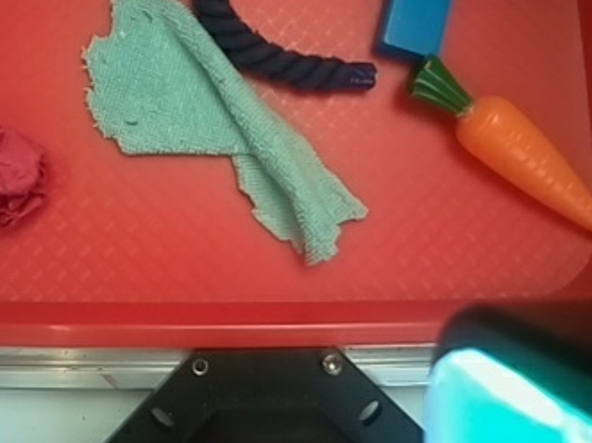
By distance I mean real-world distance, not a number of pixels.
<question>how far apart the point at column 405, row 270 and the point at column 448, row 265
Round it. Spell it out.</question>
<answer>Two centimetres.</answer>
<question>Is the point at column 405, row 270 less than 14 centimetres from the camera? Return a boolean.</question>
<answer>False</answer>
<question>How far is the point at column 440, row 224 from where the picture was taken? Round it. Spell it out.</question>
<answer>Thirty centimetres.</answer>
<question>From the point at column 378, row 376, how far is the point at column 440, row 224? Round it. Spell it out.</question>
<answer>Eight centimetres.</answer>
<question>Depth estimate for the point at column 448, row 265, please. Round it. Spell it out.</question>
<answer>Thirty centimetres.</answer>
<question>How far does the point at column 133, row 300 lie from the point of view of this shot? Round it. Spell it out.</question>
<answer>Twenty-seven centimetres.</answer>
